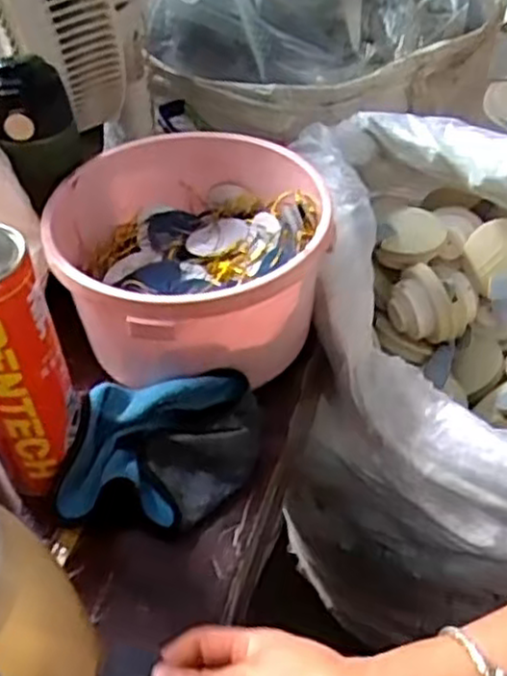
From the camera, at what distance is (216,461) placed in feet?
1.76

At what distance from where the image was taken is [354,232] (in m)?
0.65

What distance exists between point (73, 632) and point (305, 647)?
121mm

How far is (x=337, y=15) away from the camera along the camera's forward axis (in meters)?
0.96

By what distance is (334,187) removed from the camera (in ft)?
2.23

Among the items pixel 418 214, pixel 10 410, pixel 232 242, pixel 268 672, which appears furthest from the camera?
pixel 418 214

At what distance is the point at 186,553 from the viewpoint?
19.88 inches

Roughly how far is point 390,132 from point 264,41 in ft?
0.74

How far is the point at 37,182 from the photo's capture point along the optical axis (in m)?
0.60

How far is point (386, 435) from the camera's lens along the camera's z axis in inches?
22.49

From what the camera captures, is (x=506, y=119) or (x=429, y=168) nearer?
(x=429, y=168)

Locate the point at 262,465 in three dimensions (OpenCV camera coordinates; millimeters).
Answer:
(7, 95, 548)

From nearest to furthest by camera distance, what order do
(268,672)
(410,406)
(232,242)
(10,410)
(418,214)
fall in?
(268,672) < (10,410) < (410,406) < (232,242) < (418,214)

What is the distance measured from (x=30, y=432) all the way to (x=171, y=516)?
0.375 feet

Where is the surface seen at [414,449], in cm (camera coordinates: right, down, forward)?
(12.3, 8.5, 55.8)

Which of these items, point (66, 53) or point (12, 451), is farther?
point (66, 53)

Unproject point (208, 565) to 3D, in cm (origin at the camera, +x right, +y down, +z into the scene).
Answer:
(-3.1, 15.4, 50.2)

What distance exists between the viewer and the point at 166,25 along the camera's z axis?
94.9 cm

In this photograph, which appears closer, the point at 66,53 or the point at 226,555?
the point at 226,555

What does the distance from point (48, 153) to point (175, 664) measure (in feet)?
1.33

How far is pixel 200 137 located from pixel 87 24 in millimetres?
157

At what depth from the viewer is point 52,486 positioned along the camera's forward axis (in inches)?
21.06

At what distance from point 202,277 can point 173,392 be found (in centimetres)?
9.8
